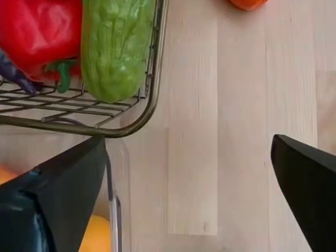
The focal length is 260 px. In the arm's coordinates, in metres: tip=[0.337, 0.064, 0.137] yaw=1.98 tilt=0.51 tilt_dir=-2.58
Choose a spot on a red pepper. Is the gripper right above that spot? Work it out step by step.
Red pepper: pixel (32, 22)
Spot straight below the gripper: (185, 149)
Gap right in the picture ≈ -0.116 m
Gap up in the picture ≈ 0.096 m
Picture right, in the arm's axes = (cos(yaw), sin(yaw)) = (cos(1.98), sin(1.98)) = (-0.398, 0.917)
Picture up, in the arm's axes = (-sin(yaw), cos(yaw)) = (-0.917, -0.398)
Move = gap right * picture right + gap up * picture up = -0.116 * (-0.398, 0.917) + 0.096 * (-0.917, -0.398) = (-0.042, -0.145) m
Target = tip + move = (0.337, 0.064) + (-0.042, -0.145) = (0.295, -0.081) m
Length of the move = sqrt((-0.042)^2 + (-0.145)^2) = 0.151 m
Lined up (within 0.02 m)? 0.151 >= 0.02, so no
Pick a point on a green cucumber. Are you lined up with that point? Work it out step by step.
Green cucumber: pixel (117, 30)
Spot straight below the gripper: (185, 149)
Gap right in the picture ≈ -0.047 m
Gap up in the picture ≈ 0.081 m
Picture right, in the arm's axes = (cos(yaw), sin(yaw)) = (cos(1.98), sin(1.98)) = (-0.398, 0.917)
Picture up, in the arm's axes = (-sin(yaw), cos(yaw)) = (-0.917, -0.398)
Move = gap right * picture right + gap up * picture up = -0.047 * (-0.398, 0.917) + 0.081 * (-0.917, -0.398) = (-0.056, -0.075) m
Target = tip + move = (0.337, 0.064) + (-0.056, -0.075) = (0.281, -0.011) m
Length of the move = sqrt((-0.056)^2 + (-0.075)^2) = 0.094 m
Lined up (within 0.02 m)? 0.094 >= 0.02, so no
